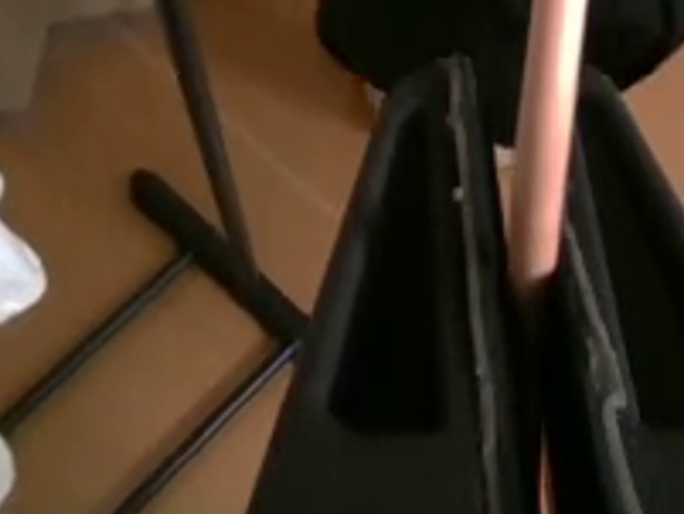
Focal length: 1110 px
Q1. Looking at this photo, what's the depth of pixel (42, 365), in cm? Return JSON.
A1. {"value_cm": 129.7}

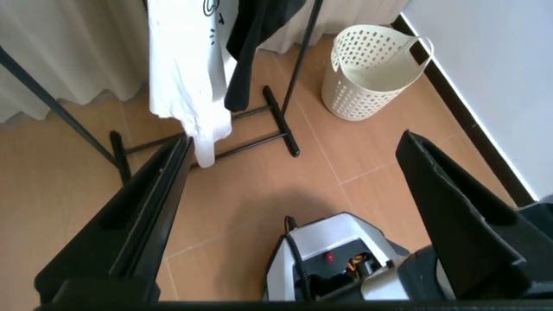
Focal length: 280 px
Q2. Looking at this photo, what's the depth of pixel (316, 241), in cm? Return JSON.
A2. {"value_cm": 96.1}

